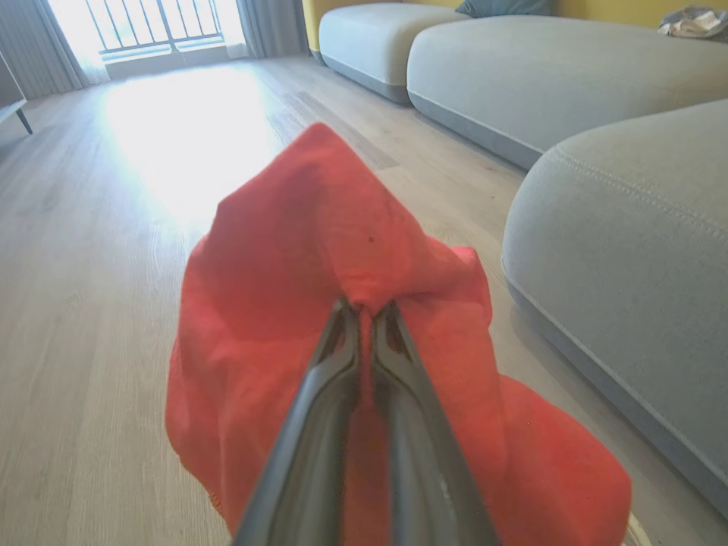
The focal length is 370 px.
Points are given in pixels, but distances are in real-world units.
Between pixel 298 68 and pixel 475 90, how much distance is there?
1744 millimetres

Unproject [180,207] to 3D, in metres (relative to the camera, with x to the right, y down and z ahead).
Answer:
(-0.551, -0.198, 1.128)

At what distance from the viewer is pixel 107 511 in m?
0.504

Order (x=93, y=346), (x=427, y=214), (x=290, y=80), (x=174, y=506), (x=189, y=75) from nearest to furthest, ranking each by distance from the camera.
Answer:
1. (x=174, y=506)
2. (x=93, y=346)
3. (x=427, y=214)
4. (x=290, y=80)
5. (x=189, y=75)

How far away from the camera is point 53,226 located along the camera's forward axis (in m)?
1.101

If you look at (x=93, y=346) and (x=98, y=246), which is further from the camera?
(x=98, y=246)

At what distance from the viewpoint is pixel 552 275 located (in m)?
0.516

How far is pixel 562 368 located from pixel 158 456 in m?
0.642

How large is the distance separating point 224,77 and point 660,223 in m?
2.729

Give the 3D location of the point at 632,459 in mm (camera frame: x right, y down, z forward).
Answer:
(366, 256, 489)

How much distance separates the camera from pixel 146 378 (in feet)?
2.168

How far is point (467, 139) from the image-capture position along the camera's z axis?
54.00 inches

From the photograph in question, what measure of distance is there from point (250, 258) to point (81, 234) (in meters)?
1.219

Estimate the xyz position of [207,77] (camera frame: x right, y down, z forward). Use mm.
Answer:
(-1062, -1324, 2491)

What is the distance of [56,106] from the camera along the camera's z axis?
224.8cm

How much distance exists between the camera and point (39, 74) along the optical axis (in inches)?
94.91

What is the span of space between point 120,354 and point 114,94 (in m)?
2.400

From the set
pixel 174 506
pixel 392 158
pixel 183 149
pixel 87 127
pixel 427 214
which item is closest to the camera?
pixel 174 506

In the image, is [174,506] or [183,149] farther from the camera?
[183,149]

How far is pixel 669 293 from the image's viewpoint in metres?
0.367

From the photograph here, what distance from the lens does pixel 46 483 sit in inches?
21.18

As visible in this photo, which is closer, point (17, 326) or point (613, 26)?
point (17, 326)

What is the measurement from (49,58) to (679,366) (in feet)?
11.482
